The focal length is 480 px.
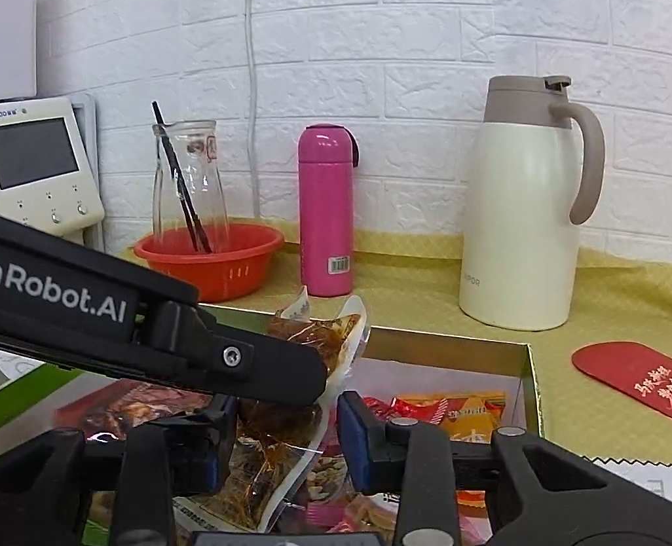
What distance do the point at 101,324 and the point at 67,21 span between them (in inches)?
34.70

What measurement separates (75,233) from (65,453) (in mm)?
774

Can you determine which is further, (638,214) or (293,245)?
(293,245)

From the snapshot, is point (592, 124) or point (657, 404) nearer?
point (657, 404)

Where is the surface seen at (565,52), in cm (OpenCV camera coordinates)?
(28.6, -26.8, 50.6)

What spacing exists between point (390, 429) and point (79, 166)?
2.517 feet

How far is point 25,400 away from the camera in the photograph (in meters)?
0.241

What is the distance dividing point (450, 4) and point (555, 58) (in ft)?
0.478

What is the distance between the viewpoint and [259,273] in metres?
0.585

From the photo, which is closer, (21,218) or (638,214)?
(638,214)

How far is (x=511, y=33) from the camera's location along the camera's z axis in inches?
20.48

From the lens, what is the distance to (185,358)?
0.087 meters

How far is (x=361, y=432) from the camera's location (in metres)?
0.103

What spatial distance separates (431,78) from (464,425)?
441 millimetres

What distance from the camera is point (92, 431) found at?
22.5 centimetres

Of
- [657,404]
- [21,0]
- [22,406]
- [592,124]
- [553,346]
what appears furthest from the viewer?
[21,0]

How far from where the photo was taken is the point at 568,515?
0.189ft

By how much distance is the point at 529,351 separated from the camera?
280 millimetres

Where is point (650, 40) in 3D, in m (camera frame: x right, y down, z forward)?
(0.400, -0.287, 0.463)

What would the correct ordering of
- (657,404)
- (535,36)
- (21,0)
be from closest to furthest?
(657,404), (535,36), (21,0)

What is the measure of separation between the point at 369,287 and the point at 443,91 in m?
0.264

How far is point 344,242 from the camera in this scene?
579 mm

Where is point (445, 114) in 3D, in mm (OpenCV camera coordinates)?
(138, -196, 576)
